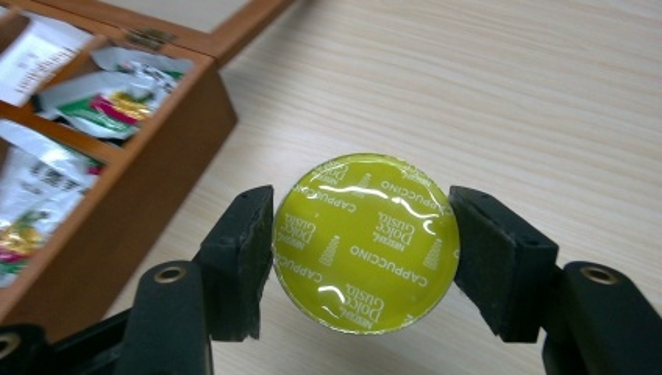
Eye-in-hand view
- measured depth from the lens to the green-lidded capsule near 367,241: 7.9 cm
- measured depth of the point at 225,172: 20.0 cm
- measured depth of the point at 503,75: 22.7 cm
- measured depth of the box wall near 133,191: 15.2 cm
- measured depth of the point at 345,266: 7.8 cm
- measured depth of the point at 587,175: 19.0 cm
